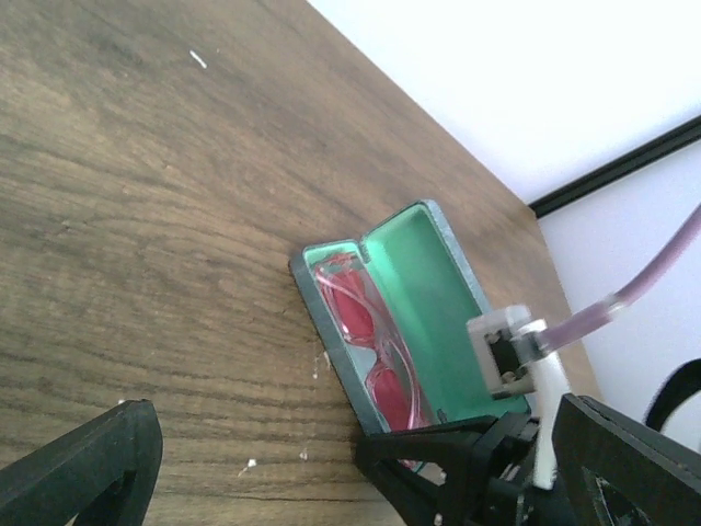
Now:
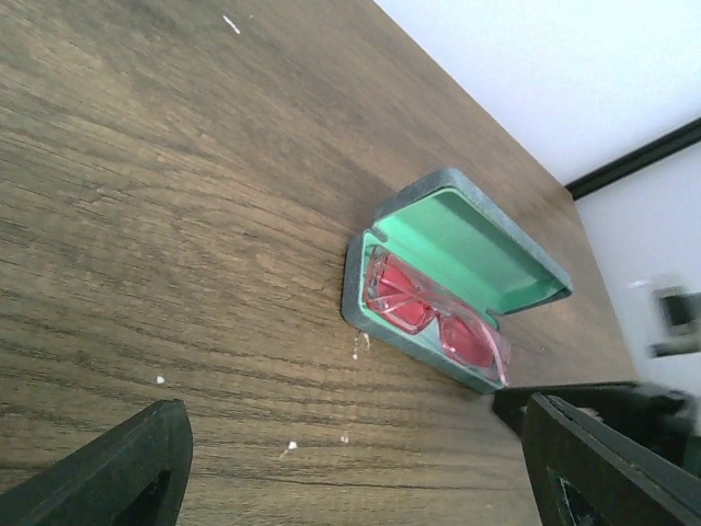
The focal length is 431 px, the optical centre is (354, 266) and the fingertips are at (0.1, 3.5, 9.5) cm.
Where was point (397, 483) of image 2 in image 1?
[355, 496]
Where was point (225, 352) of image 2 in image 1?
[186, 375]
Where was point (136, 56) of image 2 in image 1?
[103, 93]
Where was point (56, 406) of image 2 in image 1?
[17, 431]
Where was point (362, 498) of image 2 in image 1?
[320, 512]
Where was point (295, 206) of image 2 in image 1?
[258, 233]
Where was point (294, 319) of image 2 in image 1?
[255, 341]
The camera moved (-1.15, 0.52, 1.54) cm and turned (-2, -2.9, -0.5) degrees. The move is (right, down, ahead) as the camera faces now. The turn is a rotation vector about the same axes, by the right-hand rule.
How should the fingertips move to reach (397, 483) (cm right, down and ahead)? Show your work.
Match in image 1: (355, 496)
Lens distortion: small
Corrected for the turn = (355, 496) rotated by (2, 2.9, 0.5) degrees = (375, 477)
Parallax in x = 375 - 397 = -22 px
Pixels from centre = 375 - 354 = 21 px
Depth = (focal length × move right - pixels from centre × move ahead) / parallax = (431 × (-1.15) - 21 × 1.54) / (-22) = (-495.65 - 32.34) / (-22) = -527.99 / (-22) = 24.0 cm
Right of the camera = (x - centre x) × depth / focal length = (397 - 354) × 24.0 / 431 = 2.4 cm
Down from the camera = (y - centre y) × depth / focal length = (483 - 266) × 24.0 / 431 = 12.1 cm
Offset = (right, down, depth) - fingertips = (2.4, 12.1, 24.0) - (0.1, 3.5, 9.5) = (2.3, 8.6, 14.5) cm
Between the fingers? no
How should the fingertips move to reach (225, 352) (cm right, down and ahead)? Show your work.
Match in image 1: (186, 375)
Lens distortion: small
Corrected for the turn = (186, 375) rotated by (2, 2.9, 0.5) degrees = (211, 356)
Parallax in x = 211 - 225 = -14 px
Pixels from centre = 211 - 354 = -143 px
Depth = (focal length × move right - pixels from centre × move ahead) / parallax = (431 × (-1.15) - (-143) × 1.54) / (-14) = (-495.65 - (-220.22)) / (-14) = -275.43 / (-14) = 19.7 cm
Right of the camera = (x - centre x) × depth / focal length = (225 - 354) × 19.7 / 431 = -5.9 cm
Down from the camera = (y - centre y) × depth / focal length = (352 - 266) × 19.7 / 431 = 3.9 cm
Offset = (right, down, depth) - fingertips = (-5.9, 3.9, 19.7) - (0.1, 3.5, 9.5) = (-6.0, 0.4, 10.2) cm
Between the fingers? no
